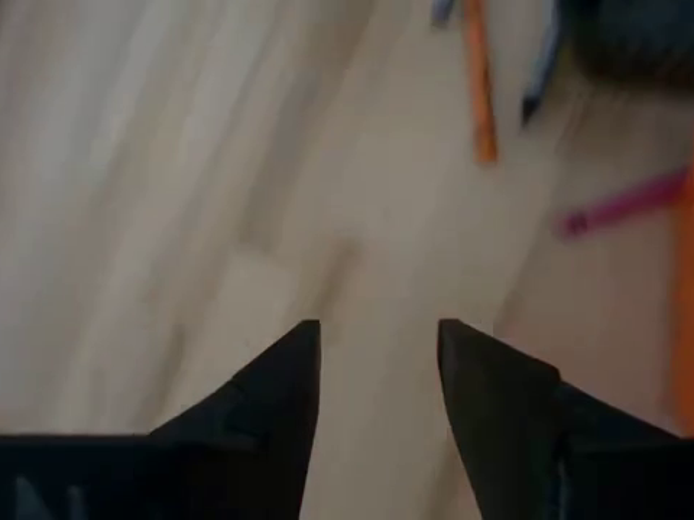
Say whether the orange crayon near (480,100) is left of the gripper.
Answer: No.
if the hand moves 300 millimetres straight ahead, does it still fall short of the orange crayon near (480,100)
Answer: No.
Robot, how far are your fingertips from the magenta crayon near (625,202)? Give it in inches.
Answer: 5.5
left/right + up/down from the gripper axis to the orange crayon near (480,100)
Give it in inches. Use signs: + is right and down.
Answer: (2.0, -2.1)
